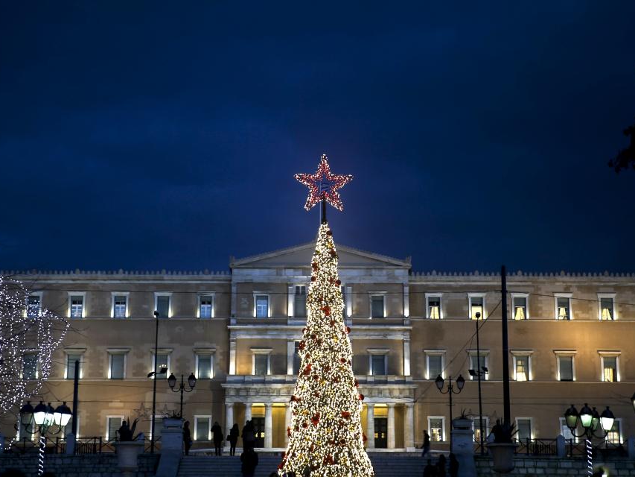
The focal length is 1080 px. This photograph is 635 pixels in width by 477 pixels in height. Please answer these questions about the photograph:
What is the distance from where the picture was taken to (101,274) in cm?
6125

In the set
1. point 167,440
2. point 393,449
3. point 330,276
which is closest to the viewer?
point 330,276

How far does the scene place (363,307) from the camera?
199 ft

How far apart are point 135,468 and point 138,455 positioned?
12.1 feet

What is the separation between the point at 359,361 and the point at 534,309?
10.4 meters

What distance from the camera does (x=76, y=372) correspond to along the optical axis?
47.7 m

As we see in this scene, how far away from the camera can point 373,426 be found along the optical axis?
58391 millimetres

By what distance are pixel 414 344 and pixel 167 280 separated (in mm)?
14484

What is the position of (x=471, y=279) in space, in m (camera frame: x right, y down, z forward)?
(8.78, 2.31, 61.36)

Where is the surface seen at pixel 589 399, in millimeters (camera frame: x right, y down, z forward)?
(15042, 8881, 59610)

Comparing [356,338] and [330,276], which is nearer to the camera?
[330,276]

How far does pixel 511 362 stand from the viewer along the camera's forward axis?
60.0m

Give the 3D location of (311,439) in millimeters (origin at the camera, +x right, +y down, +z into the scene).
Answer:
(-159, 5367, 28845)

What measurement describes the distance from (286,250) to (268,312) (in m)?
3.62

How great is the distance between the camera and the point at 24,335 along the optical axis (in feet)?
190

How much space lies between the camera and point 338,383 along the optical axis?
29.2 metres

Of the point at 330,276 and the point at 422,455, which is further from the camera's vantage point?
the point at 422,455

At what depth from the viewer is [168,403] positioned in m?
59.2

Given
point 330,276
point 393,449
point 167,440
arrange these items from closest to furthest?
point 330,276
point 167,440
point 393,449

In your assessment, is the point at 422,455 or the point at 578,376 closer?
the point at 422,455

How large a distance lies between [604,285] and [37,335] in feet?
106

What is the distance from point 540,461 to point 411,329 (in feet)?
79.5

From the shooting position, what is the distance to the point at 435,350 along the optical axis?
6034 centimetres
